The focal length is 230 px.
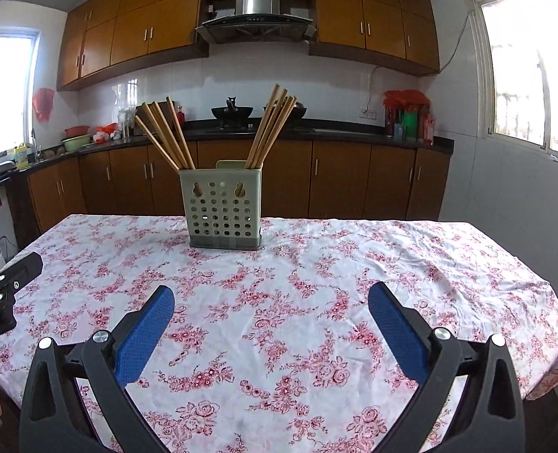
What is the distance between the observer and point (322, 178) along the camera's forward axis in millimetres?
1552

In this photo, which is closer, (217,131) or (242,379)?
(242,379)

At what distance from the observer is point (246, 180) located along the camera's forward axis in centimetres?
35.1

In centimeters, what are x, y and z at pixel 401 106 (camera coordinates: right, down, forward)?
(108.7, -103.5, 164.6)

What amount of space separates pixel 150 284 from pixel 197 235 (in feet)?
0.43

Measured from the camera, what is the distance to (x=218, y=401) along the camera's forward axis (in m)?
0.16

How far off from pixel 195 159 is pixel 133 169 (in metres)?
0.52

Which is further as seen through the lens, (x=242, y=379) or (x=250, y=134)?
(x=250, y=134)

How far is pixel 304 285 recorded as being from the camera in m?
0.33

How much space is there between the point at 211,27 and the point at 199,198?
164.3cm

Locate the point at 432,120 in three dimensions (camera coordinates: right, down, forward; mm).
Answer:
(1232, -828, 1430)

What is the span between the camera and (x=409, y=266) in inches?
14.59

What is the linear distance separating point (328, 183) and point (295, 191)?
23.2 centimetres

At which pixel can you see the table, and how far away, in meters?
[310, 294], 0.308 meters

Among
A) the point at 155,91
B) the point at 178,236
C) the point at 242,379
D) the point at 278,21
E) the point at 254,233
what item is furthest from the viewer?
the point at 155,91

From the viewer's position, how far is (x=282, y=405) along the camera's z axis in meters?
0.17

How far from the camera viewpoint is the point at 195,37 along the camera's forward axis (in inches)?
49.26

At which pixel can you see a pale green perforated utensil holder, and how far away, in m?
(222, 207), 0.374 m

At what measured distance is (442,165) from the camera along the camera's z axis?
1.51 meters
